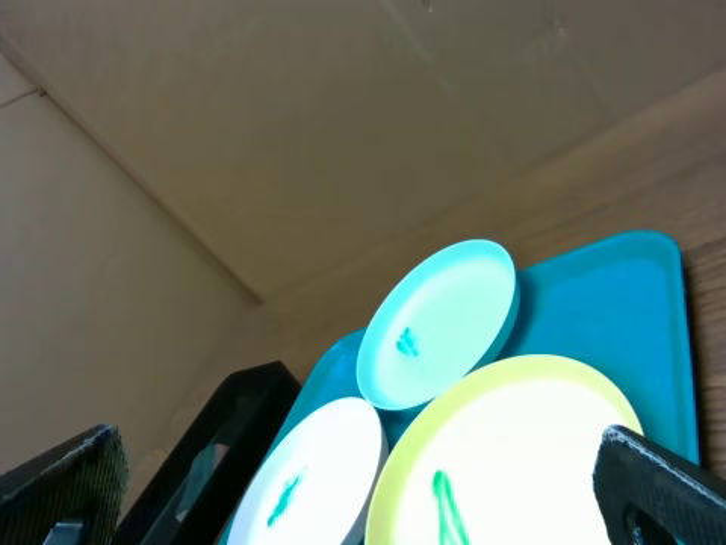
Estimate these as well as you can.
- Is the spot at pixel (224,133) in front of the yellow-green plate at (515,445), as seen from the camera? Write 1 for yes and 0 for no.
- 0
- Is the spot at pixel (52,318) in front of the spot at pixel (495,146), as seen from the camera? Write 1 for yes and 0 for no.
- 0
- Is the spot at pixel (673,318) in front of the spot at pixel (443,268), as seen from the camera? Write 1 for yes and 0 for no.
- 1
